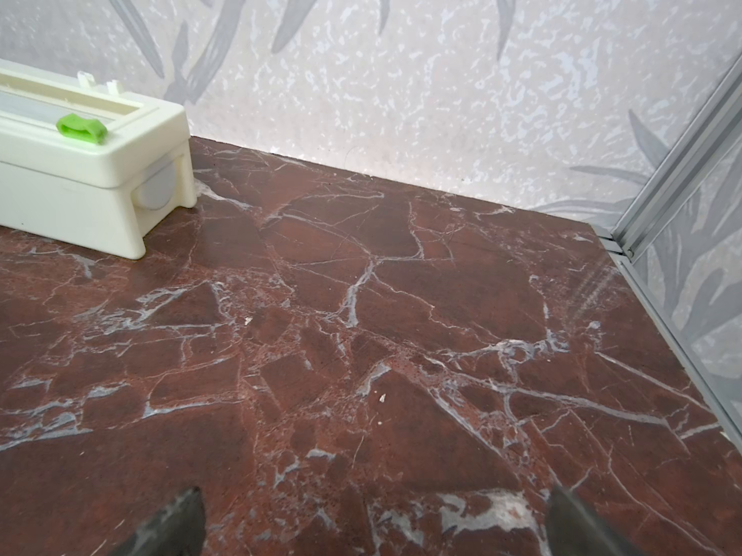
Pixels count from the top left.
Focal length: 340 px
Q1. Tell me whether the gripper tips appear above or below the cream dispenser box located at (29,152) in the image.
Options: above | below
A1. below

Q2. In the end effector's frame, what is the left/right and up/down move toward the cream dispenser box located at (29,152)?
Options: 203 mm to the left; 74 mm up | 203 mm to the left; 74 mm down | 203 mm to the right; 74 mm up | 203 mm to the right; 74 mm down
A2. 203 mm to the left; 74 mm up

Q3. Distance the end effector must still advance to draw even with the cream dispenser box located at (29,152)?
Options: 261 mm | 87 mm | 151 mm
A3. 151 mm

